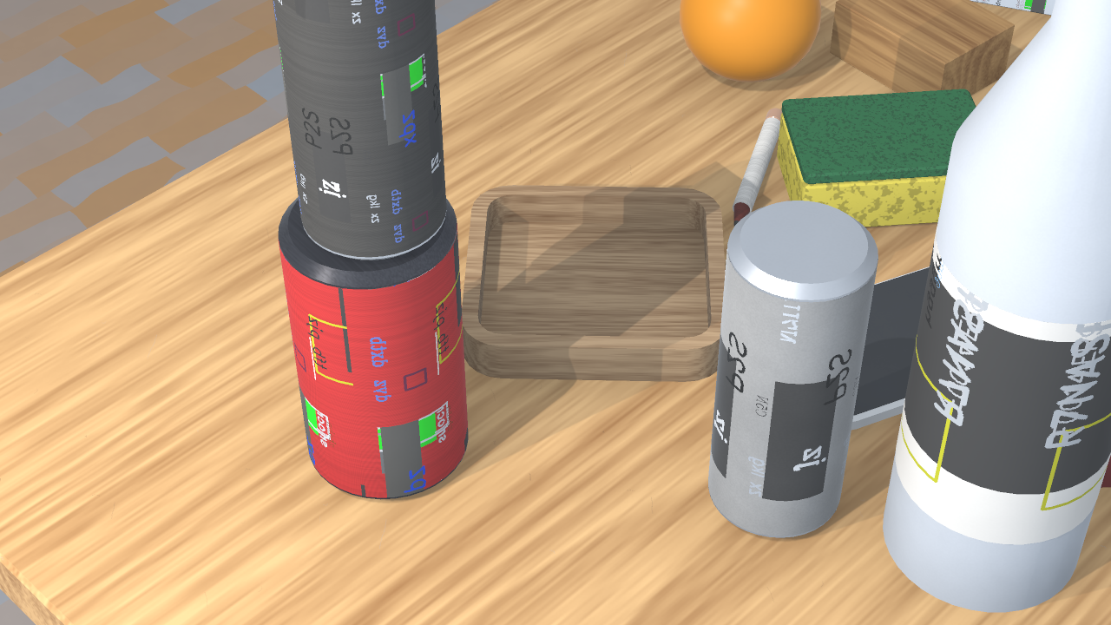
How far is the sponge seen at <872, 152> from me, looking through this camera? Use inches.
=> 33 inches
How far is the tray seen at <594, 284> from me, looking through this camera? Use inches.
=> 32 inches
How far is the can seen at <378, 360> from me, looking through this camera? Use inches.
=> 26 inches
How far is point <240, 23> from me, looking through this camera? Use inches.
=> 91 inches
